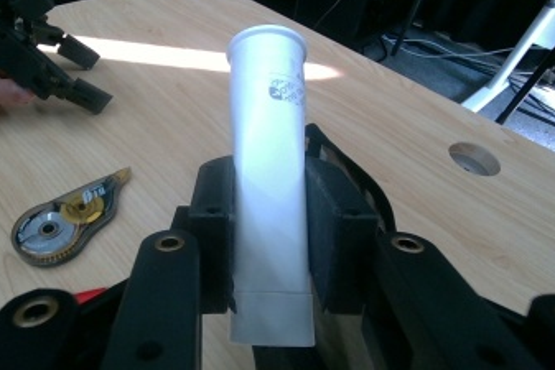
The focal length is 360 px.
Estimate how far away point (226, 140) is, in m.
0.353
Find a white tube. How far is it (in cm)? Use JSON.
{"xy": [267, 173], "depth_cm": 9.7}
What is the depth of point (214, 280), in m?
0.079
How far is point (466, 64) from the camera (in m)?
1.780
